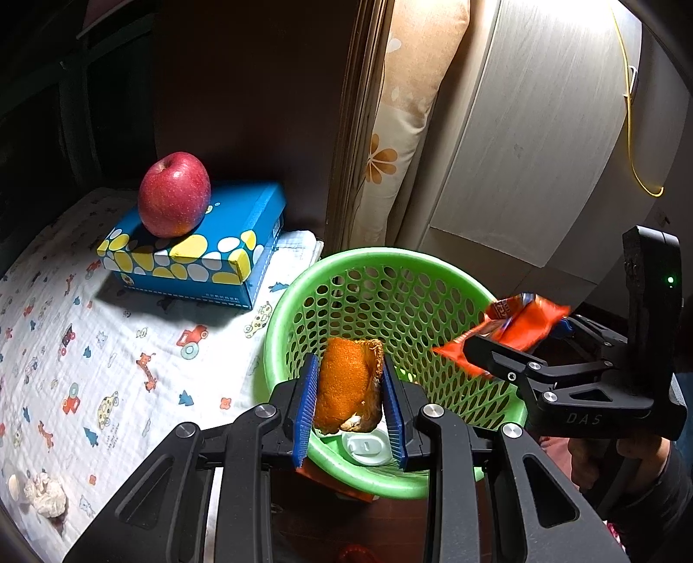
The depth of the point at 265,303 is 0.300 m.
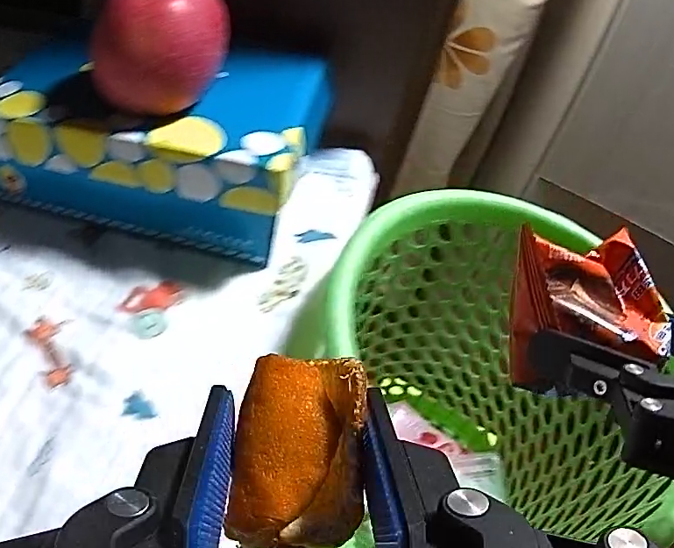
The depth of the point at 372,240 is 0.314 m.
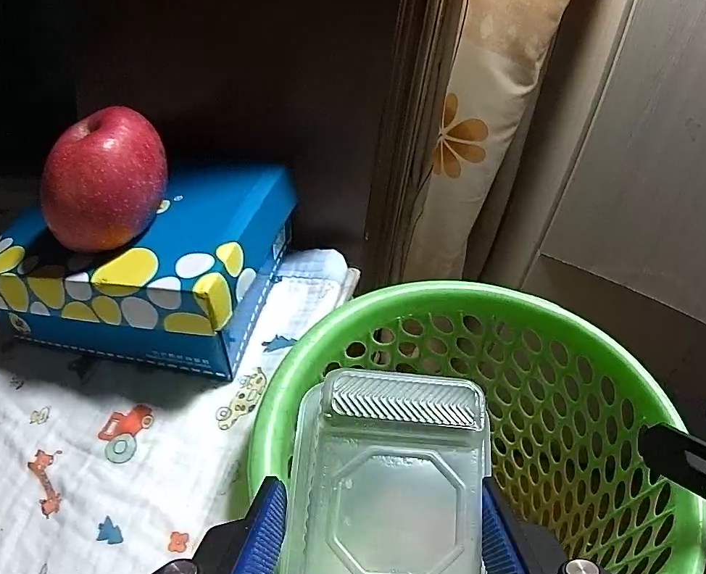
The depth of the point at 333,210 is 0.365 m.
